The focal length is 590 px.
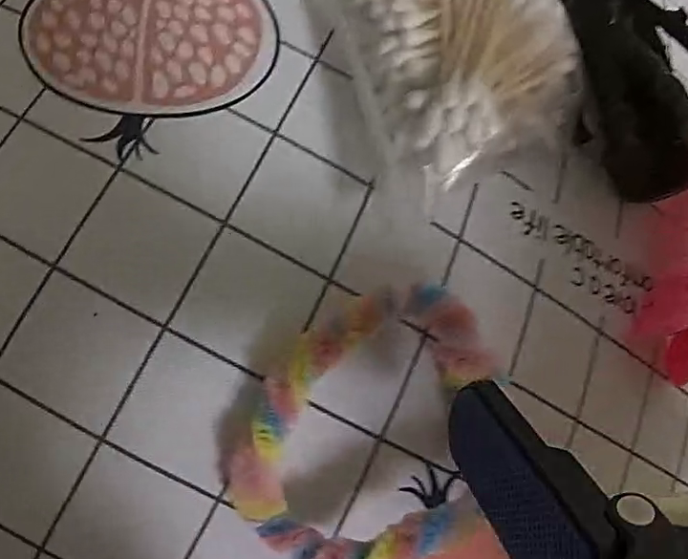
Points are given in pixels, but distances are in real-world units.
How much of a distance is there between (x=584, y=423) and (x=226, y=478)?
106 mm

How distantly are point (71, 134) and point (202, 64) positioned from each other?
0.04 metres

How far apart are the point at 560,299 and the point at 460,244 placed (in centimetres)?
3.9

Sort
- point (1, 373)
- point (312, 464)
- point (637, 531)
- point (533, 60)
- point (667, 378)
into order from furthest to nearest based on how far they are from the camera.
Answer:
point (667, 378)
point (533, 60)
point (312, 464)
point (1, 373)
point (637, 531)

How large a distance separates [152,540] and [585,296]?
0.14 m

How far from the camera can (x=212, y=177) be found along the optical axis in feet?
0.46

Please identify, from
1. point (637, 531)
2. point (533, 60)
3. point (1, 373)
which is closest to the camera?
point (637, 531)

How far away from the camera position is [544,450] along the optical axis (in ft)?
0.31

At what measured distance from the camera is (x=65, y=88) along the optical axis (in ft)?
0.44

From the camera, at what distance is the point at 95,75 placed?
0.448ft

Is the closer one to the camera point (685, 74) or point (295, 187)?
point (295, 187)

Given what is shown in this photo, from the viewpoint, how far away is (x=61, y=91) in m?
0.13

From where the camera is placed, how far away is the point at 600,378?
17.1cm

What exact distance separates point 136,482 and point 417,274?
8.6 cm

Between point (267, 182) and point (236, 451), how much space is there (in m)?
0.07

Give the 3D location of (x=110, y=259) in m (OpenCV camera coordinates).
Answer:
(-0.053, -0.004, 0.127)

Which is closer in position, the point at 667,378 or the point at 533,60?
the point at 533,60

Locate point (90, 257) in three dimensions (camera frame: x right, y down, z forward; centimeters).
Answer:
(-5.8, -0.4, 12.5)

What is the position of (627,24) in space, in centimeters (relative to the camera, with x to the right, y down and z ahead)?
(10.3, -8.1, 17.3)

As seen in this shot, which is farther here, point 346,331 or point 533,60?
point 533,60

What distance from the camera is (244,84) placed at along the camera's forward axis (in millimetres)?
151

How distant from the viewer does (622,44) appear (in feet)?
0.56

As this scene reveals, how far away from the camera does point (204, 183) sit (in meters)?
0.14
